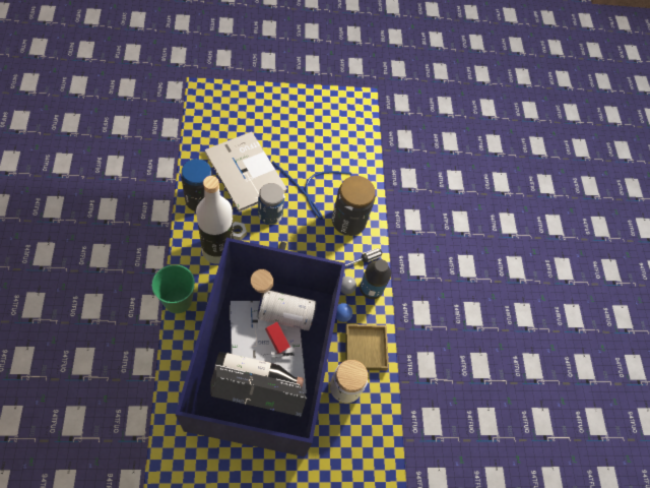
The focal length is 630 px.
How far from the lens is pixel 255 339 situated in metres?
1.352

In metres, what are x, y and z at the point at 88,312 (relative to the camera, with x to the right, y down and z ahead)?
(-0.866, 0.251, 2.298)

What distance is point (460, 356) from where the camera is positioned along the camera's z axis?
2.375 meters

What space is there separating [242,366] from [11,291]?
1447 mm

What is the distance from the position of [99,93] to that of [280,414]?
195.7cm

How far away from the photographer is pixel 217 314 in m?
1.405

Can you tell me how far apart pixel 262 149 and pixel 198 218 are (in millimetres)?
376

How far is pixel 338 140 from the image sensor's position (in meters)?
1.696

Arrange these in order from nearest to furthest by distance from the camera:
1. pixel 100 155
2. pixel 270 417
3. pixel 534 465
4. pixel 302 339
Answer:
pixel 270 417, pixel 302 339, pixel 534 465, pixel 100 155

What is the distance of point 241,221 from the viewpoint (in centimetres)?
155.3

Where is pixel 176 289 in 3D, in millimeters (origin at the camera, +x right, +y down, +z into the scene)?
(-344, 105, 1449)

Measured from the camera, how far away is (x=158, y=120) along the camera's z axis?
271.8cm

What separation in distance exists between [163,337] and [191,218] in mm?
308

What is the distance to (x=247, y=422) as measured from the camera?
1332mm

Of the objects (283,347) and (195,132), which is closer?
(283,347)

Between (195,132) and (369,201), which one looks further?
(195,132)

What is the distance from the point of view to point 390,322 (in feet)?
4.832
